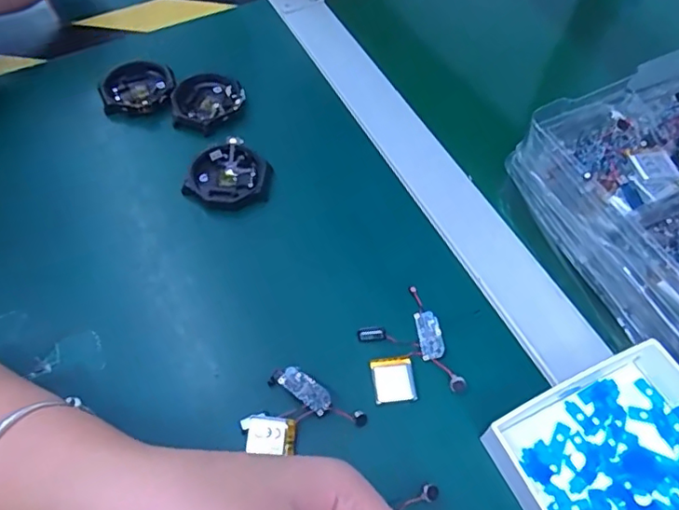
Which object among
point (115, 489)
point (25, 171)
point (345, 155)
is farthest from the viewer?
point (345, 155)

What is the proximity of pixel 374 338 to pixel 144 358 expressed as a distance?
12.5 cm

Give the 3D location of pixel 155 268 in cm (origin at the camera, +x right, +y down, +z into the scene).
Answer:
(-10.9, 0.8, 32.9)

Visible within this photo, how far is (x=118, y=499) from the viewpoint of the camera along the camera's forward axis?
18.3 cm

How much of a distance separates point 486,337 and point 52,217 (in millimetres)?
275

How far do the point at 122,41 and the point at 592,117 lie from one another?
0.359 metres

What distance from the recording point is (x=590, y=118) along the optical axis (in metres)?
0.343

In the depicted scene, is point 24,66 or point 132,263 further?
point 24,66

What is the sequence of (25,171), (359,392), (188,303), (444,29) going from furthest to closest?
(444,29), (25,171), (188,303), (359,392)

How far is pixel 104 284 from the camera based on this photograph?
0.325m

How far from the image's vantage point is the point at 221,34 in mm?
466

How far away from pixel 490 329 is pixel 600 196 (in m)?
0.097

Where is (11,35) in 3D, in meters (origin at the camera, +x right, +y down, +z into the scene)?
(-0.276, -0.184, 0.458)

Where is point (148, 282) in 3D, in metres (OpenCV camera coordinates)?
(-0.112, 0.016, 0.324)

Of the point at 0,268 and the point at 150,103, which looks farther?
the point at 150,103

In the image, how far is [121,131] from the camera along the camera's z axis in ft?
1.291

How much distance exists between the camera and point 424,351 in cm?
30.8

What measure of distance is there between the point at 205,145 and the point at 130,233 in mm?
80

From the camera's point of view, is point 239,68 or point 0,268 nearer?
point 0,268

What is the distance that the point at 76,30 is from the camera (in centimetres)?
45.4

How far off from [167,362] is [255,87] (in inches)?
10.17

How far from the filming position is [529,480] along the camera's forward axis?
27.3 cm

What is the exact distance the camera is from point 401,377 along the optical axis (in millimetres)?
296
